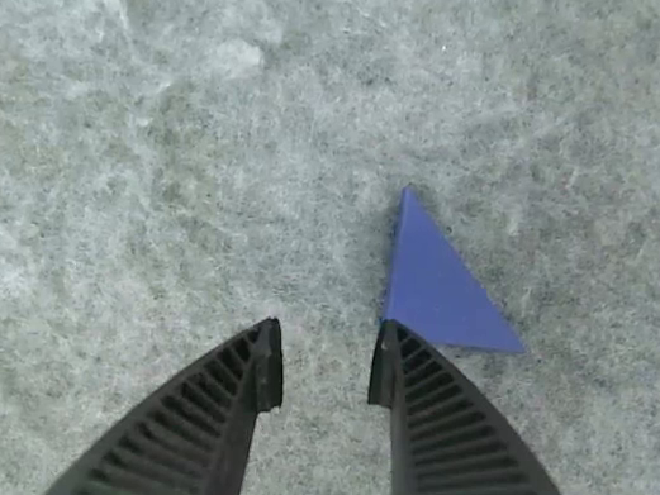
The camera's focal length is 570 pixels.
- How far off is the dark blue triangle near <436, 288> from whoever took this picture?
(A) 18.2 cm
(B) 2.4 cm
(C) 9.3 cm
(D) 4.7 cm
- (A) 18.2 cm
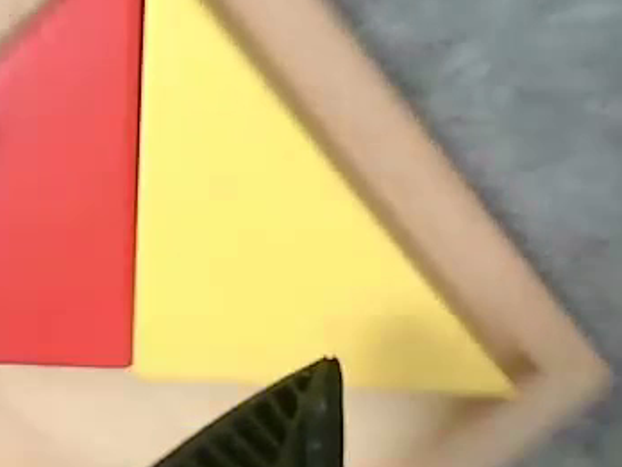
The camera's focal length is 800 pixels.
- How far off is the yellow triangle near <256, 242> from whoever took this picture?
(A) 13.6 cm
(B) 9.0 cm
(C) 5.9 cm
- (A) 13.6 cm
